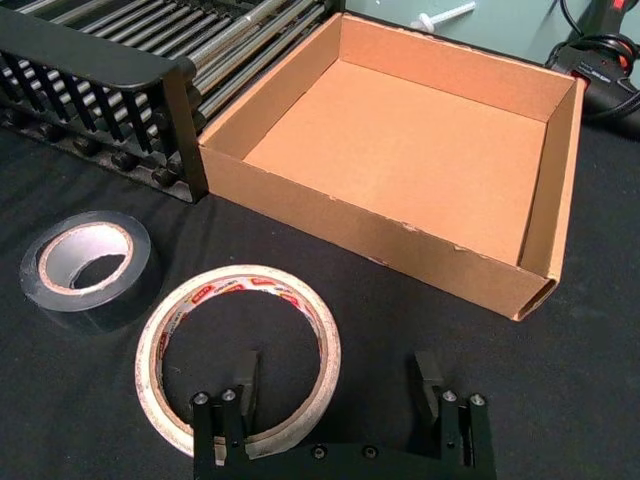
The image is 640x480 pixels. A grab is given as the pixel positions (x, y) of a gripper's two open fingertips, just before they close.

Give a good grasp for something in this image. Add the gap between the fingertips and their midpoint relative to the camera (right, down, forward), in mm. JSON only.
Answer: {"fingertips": [[10, 290], [193, 284]], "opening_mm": 89, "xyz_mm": [-111, 21, 198]}

